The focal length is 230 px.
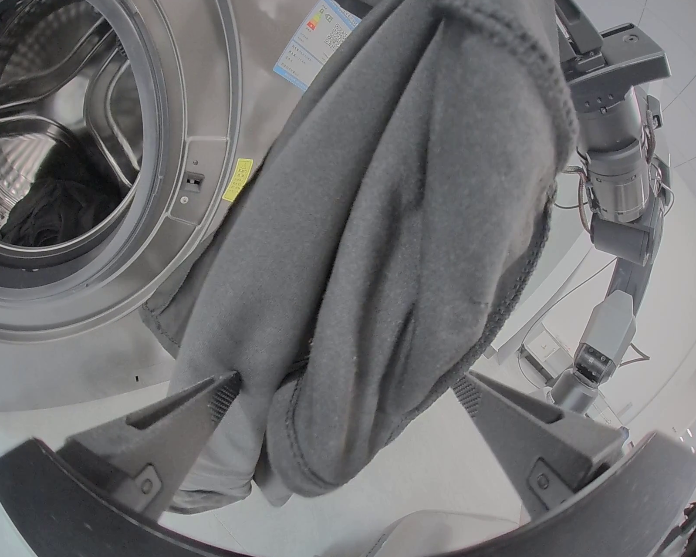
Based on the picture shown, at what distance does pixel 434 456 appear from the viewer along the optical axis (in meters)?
0.624

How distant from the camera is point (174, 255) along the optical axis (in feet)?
0.761

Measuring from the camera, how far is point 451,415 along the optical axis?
32.22 inches

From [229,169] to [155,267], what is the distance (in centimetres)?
15.2

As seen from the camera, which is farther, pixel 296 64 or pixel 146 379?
pixel 146 379

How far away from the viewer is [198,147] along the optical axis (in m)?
0.172

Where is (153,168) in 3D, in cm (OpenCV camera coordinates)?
(-18.0, -9.9, 15.1)

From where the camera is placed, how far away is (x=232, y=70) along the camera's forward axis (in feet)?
0.442

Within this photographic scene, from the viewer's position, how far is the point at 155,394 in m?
0.352

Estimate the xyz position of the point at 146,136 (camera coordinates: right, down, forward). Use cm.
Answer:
(-17.2, -11.8, 12.8)

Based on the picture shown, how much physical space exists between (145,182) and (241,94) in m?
0.123

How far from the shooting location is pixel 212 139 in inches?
6.87

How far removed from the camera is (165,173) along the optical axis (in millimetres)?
165

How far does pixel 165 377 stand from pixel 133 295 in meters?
0.261

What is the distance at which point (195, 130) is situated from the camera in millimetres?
158

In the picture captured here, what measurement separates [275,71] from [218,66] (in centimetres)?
5.5

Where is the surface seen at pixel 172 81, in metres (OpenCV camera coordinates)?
(-0.145, -0.161, 0.113)

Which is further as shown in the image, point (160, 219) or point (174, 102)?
point (160, 219)

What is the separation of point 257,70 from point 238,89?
2.5 centimetres

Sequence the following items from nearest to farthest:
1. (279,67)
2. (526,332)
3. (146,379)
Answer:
(279,67), (146,379), (526,332)

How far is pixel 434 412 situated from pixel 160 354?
90.7cm

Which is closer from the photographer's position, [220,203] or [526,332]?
[220,203]

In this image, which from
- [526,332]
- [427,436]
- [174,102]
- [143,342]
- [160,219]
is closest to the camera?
[174,102]
